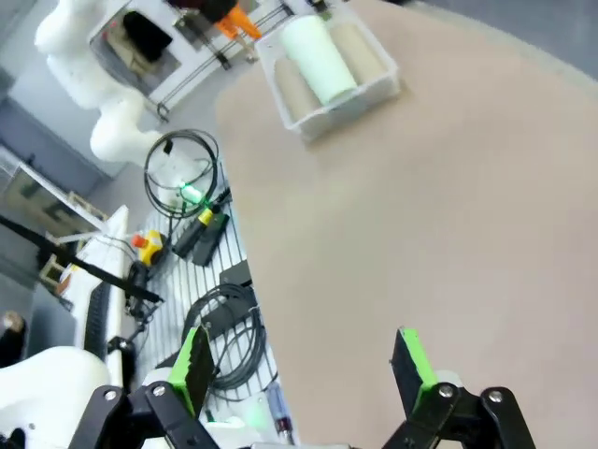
what is distance of the point at 550,144 to the camera
Answer in a sentence. Answer: The depth is 35.0 cm.
How far does the point at 557,415 lie from the point of view of this shot? Answer in a sentence. Answer: The depth is 22.1 cm.
Work out how far the point at 117,167 is from the camera's viewpoint. Tell me briefly. Answer: 424.7 cm from the camera.
